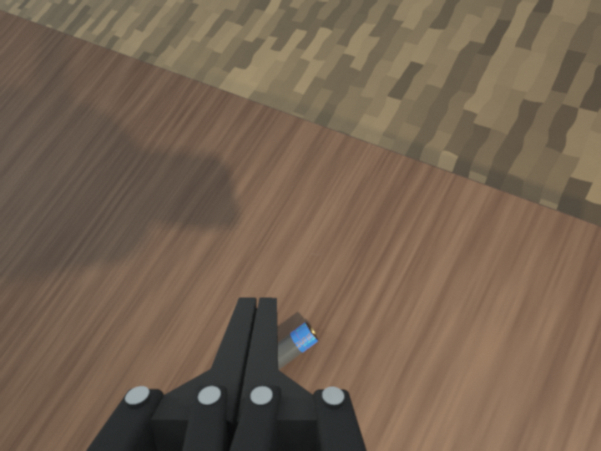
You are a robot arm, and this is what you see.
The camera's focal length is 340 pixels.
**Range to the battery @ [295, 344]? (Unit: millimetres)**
about 216 millimetres

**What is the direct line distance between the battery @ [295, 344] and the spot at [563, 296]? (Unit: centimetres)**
about 16.3 centimetres

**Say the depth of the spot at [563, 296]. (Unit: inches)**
about 8.1 inches

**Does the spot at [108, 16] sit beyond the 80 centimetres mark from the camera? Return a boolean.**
true

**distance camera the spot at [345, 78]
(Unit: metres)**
about 1.073 metres

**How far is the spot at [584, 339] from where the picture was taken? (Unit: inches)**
about 7.7 inches

